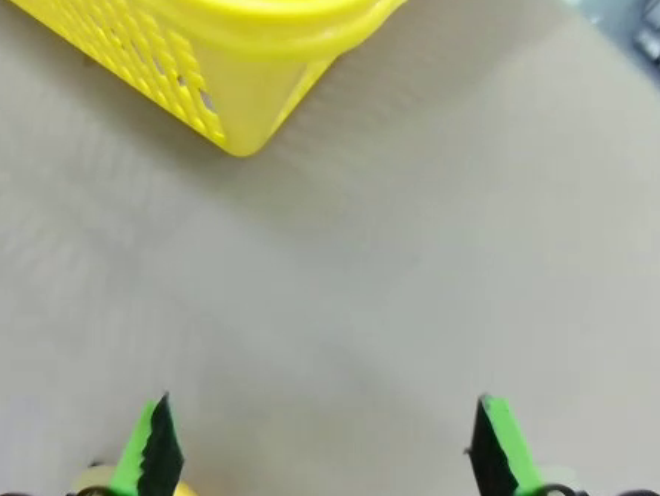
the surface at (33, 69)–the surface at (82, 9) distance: 12.2 cm
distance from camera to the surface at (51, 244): 25.4 cm
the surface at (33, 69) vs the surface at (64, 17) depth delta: 6.3 cm
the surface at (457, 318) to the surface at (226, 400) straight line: 12.9 cm
